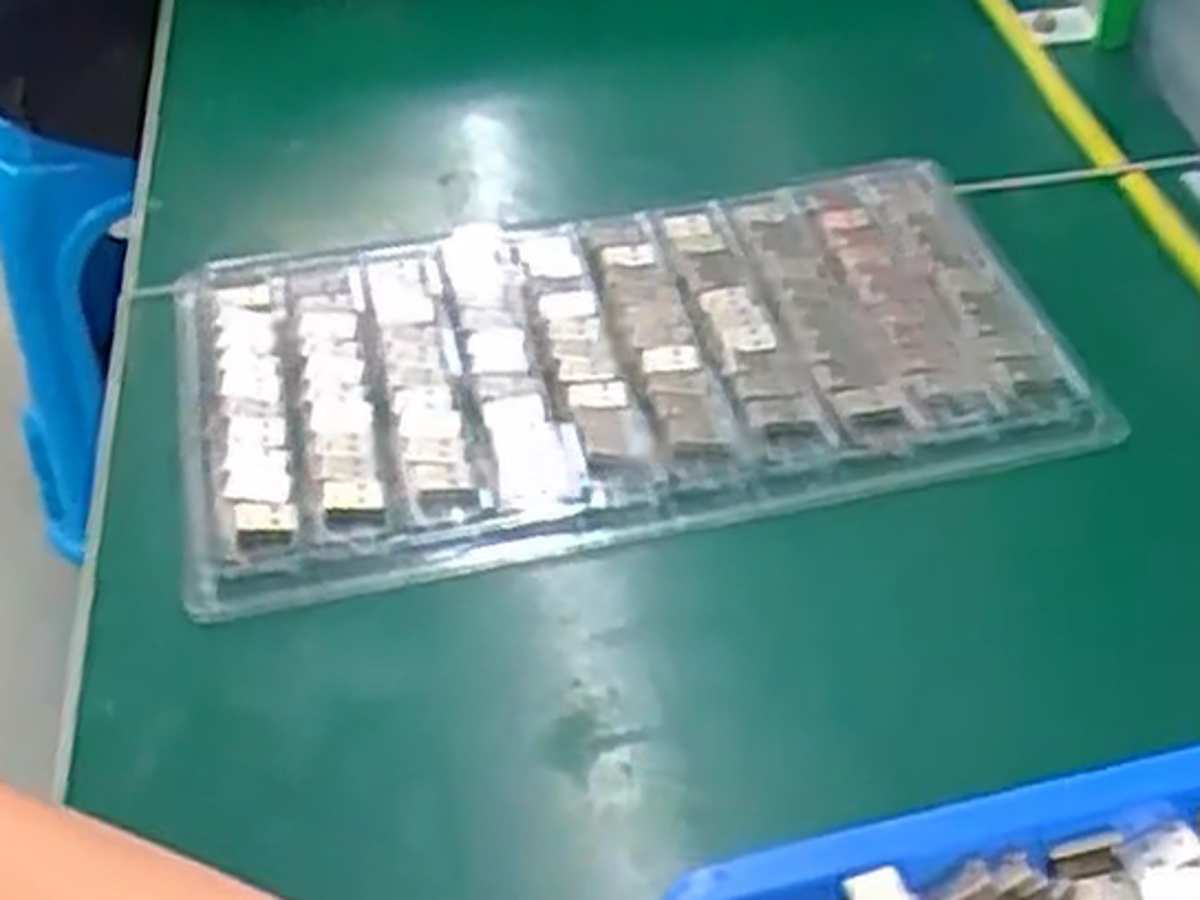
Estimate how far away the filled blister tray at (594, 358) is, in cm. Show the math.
Edges: (182, 575), (1114, 406)
Real size ≈ 32.6 cm
Apparent size = sqrt((1114 - 182)^2 + (575 - 406)^2) = 947 px
Focal length ≈ 1560 px
Depth = focal length * real size / apparent size = 1560 * 32.6 / 947 = 53.7 cm
